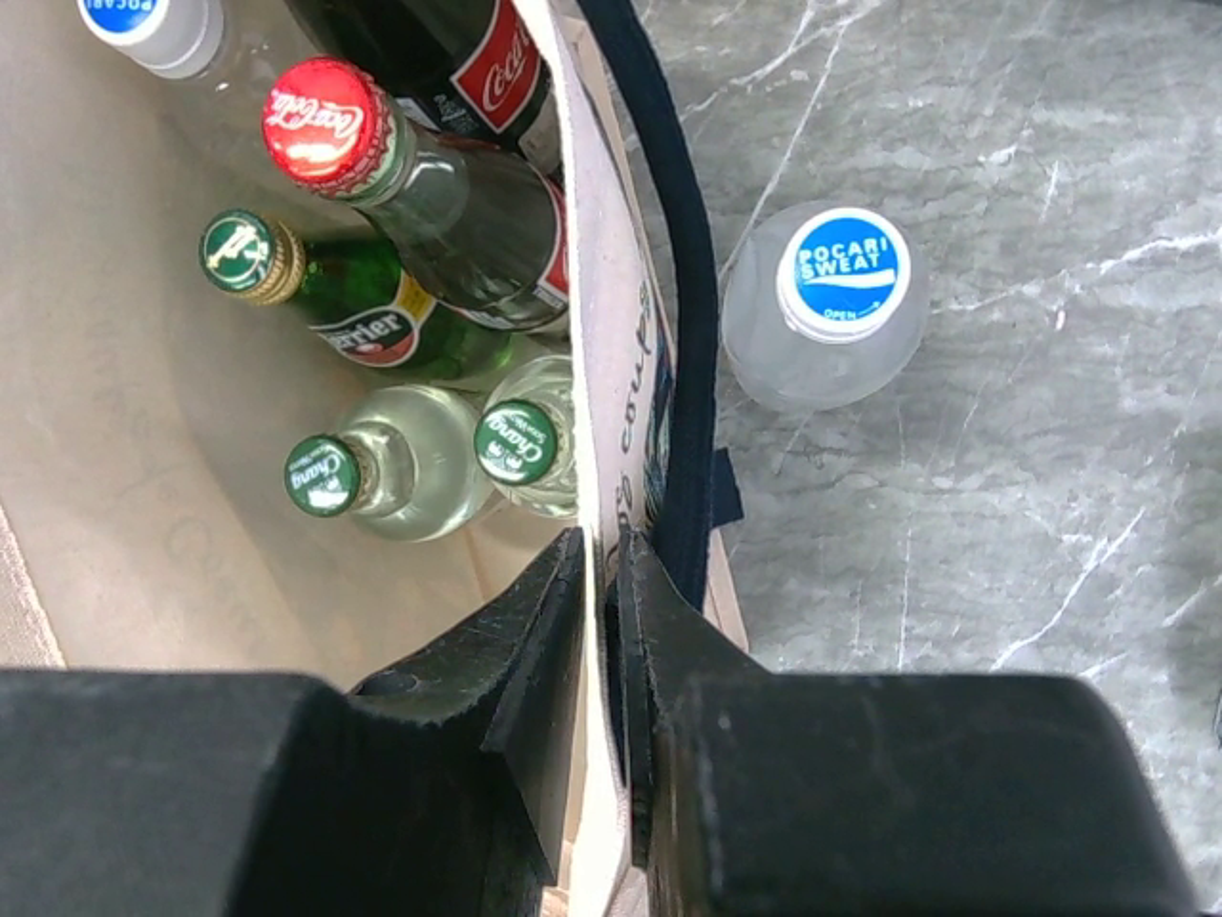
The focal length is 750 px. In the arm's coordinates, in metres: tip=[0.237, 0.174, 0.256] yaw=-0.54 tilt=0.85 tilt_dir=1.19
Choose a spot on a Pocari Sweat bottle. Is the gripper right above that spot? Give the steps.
Pocari Sweat bottle: at (825, 310)
Going straight down, the gripper lands at: (598, 547)
Gap right in the image ≈ 0.046 m
Gap up in the image ≈ 0.052 m
Image right, in the arm's axes = (cos(yaw), sin(yaw)) = (cos(-0.54), sin(-0.54)) = (0.858, -0.514)
Image up, in the arm's axes = (-sin(yaw), cos(yaw)) = (0.514, 0.858)
Move = gap right × image right + gap up × image up = 0.046 × (0.858, -0.514) + 0.052 × (0.514, 0.858) = (0.066, 0.021) m
Goal = tip + move = (0.237, 0.174) + (0.066, 0.021) = (0.303, 0.195) m
Distance to move = √(0.066² + 0.021²) = 0.069 m
Lined up (within 0.02 m)? 0.069 ≥ 0.02, so no
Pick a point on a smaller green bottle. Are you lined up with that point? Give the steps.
Smaller green bottle: at (350, 287)
Going straight down, the gripper lands at: (598, 547)
Gap right in the image ≈ -0.113 m
Gap up in the image ≈ 0.073 m
Image right, in the arm's axes = (cos(yaw), sin(yaw)) = (cos(-0.54), sin(-0.54)) = (0.858, -0.514)
Image up, in the arm's axes = (-sin(yaw), cos(yaw)) = (0.514, 0.858)
Move = gap right × image right + gap up × image up = -0.113 × (0.858, -0.514) + 0.073 × (0.514, 0.858) = (-0.059, 0.121) m
Goal = tip + move = (0.237, 0.174) + (-0.059, 0.121) = (0.178, 0.295) m
Distance to move = √((-0.059)² + 0.121²) = 0.135 m
Lined up (within 0.02 m)? 0.135 ≥ 0.02, so no
